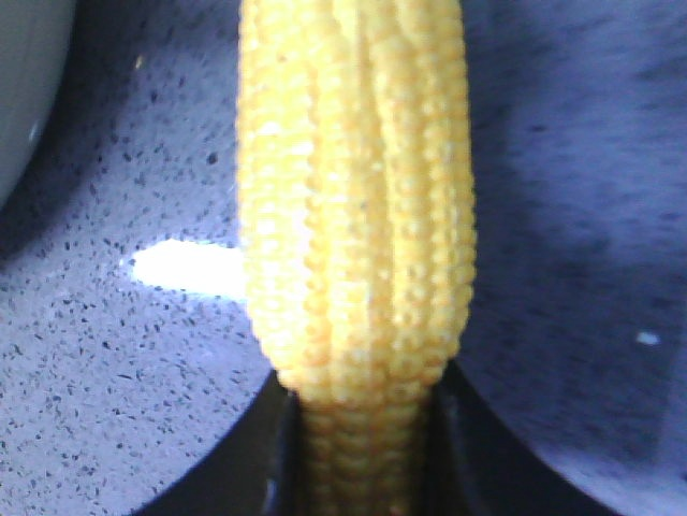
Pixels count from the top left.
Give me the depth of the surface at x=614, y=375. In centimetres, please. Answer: Roughly 14.1 centimetres.
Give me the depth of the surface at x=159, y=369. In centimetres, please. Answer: Roughly 16.9 centimetres.
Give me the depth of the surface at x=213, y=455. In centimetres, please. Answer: Roughly 7.3 centimetres.
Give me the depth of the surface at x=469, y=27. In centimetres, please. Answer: Roughly 13.9 centimetres.
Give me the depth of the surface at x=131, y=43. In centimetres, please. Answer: Roughly 15.8 centimetres.
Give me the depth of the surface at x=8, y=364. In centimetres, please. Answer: Roughly 18.2 centimetres.
